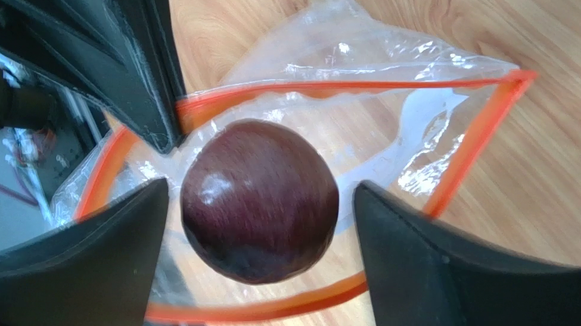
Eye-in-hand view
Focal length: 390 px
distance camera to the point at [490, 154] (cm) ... 29.6
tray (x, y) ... tray not found
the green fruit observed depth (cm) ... green fruit not found
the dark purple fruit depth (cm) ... 12.3
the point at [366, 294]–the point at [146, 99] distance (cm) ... 26.6
